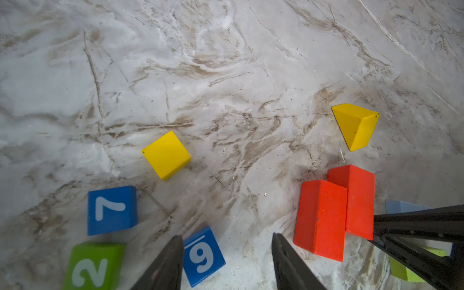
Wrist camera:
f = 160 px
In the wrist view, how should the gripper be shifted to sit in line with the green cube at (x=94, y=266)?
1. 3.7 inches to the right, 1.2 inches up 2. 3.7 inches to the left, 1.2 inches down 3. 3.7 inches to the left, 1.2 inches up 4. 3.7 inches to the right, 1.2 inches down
2.

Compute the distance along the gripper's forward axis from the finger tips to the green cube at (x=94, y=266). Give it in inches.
0.3 inches

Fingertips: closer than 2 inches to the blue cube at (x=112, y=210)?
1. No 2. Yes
1.

